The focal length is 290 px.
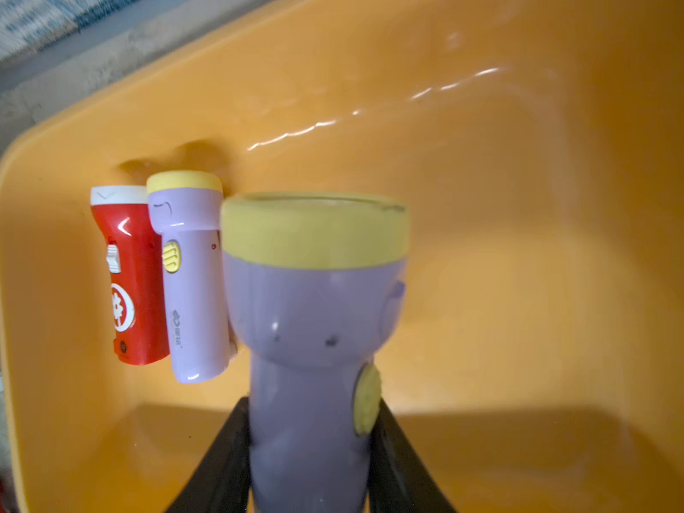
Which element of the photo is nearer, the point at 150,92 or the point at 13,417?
the point at 150,92

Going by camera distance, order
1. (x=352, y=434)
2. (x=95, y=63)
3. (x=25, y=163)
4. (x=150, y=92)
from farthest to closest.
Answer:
(x=95, y=63) → (x=25, y=163) → (x=150, y=92) → (x=352, y=434)

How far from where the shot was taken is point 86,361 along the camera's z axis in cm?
19.8

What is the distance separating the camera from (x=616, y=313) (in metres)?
0.16

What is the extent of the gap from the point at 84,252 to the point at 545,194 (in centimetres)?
31.1

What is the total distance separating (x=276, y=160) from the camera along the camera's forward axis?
0.631 feet

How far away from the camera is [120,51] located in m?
0.23

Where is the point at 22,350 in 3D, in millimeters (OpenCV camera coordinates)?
(-209, 57, 165)

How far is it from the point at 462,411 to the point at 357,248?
151 mm

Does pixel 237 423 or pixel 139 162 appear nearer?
pixel 237 423

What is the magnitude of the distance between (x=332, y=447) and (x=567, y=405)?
15.0 cm

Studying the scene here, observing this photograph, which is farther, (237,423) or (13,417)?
(13,417)

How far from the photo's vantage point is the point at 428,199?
17.4 centimetres

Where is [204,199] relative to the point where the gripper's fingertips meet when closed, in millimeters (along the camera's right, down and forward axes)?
(-73, -82, 71)

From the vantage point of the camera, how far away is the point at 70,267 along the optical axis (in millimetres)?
194

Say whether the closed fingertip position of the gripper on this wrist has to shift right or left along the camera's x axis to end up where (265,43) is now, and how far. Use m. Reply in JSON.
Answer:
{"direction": "left", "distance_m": 0.024}

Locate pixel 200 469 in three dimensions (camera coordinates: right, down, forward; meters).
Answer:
(-0.033, 0.046, 0.063)

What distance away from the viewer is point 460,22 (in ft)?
0.44

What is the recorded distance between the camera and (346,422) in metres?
0.07

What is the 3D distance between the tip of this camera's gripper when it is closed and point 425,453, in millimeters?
116

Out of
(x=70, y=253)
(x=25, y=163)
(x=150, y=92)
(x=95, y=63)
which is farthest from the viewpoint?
(x=95, y=63)

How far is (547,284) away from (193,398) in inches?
9.52

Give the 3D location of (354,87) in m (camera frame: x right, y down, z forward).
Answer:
(0.006, -0.087, 0.161)

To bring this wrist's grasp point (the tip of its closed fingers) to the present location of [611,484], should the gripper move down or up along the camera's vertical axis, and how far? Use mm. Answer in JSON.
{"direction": "down", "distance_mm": 54}

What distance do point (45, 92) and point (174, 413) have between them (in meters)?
0.31

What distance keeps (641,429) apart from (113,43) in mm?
428

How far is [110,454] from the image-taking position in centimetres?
20.1
